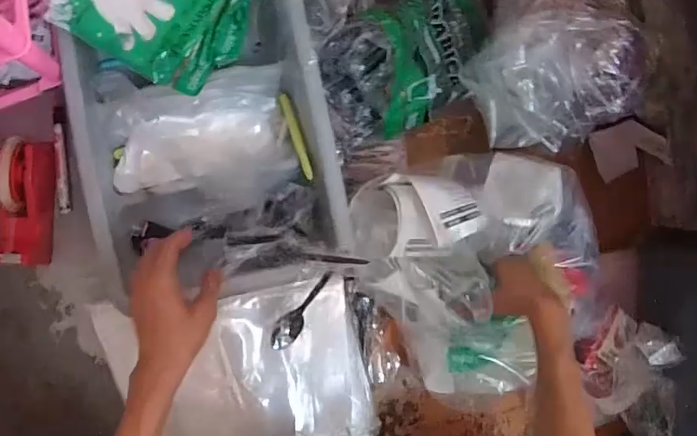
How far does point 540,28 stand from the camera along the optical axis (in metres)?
0.545

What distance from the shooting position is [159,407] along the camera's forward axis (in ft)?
1.288

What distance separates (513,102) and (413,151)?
0.563 feet

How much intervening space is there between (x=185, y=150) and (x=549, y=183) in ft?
1.489

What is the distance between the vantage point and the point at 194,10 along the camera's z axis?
514 millimetres

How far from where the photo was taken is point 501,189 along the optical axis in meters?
0.624

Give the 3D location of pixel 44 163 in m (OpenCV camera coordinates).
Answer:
(-0.378, -0.084, 0.548)

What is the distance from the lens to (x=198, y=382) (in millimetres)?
597

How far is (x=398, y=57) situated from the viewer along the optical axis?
0.543 m

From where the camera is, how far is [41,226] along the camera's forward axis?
1.781 feet

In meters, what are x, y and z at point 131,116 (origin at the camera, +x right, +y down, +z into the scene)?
(-0.257, -0.132, 0.560)

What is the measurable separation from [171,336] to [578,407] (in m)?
0.404

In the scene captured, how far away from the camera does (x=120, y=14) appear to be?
491 mm

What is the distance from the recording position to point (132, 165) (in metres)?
0.576

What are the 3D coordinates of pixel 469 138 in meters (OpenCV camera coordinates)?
(0.180, -0.121, 0.726)
